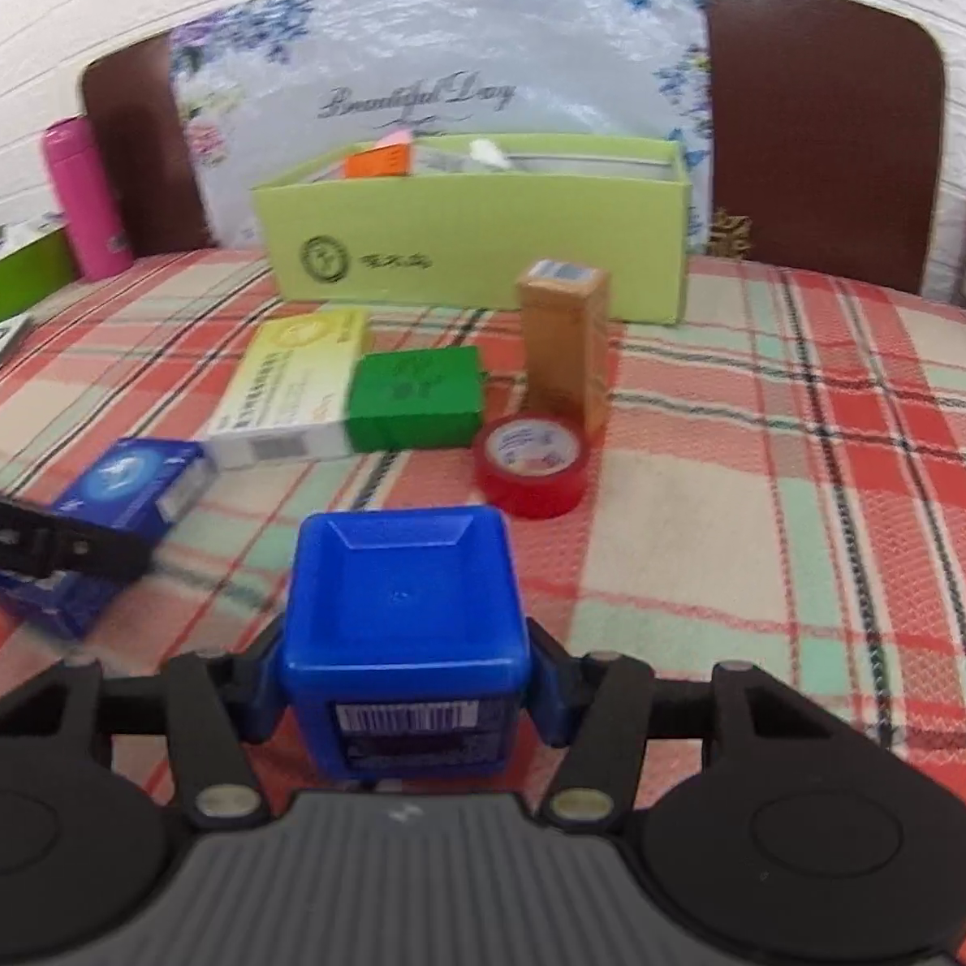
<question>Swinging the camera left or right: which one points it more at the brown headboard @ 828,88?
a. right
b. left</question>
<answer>a.</answer>
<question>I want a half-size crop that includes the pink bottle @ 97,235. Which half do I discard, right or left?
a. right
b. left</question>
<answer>a.</answer>
